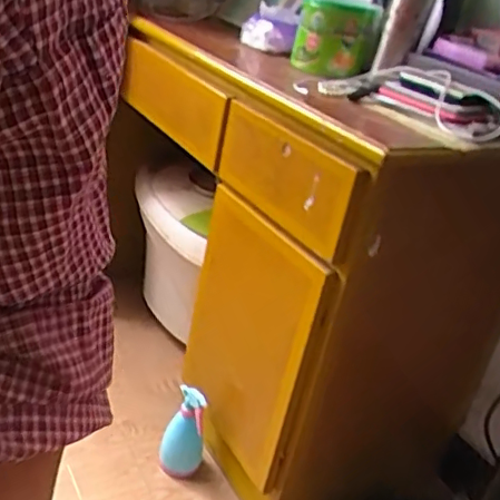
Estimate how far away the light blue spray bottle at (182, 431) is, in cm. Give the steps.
Opposite edges: (186, 384), (177, 478)
True span ≈ 17.9 cm
Span in the image = √((186 − 177)² + (478 − 384)²) = 94 px
Focal length ≈ 630 px
Distance = focal length × true span / span in the image = 630 × 17.9 / 94 = 120.0 cm
